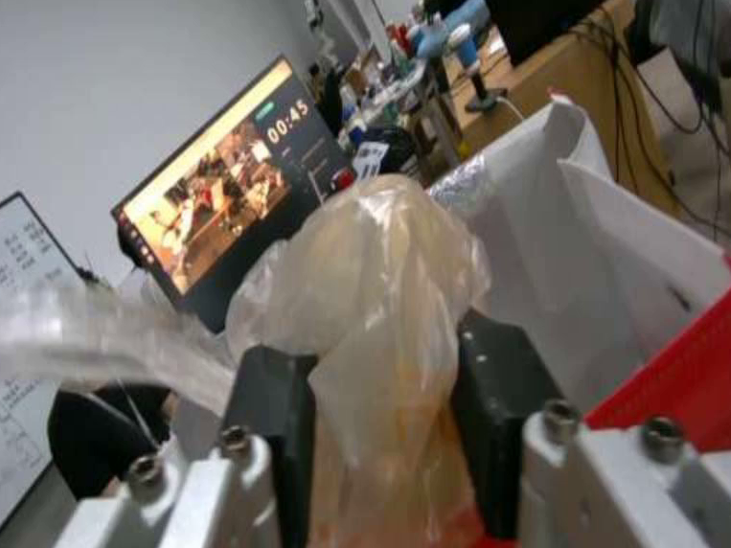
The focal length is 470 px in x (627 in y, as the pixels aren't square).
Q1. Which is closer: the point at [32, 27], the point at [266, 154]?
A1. Pretty sure it's the point at [266, 154].

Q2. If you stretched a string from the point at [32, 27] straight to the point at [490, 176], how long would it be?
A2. About 3.49 m, straight-line.

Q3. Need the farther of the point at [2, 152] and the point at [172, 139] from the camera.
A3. The point at [172, 139] sits farther back.

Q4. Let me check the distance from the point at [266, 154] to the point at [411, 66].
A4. Roughly 1.45 m in a straight line.

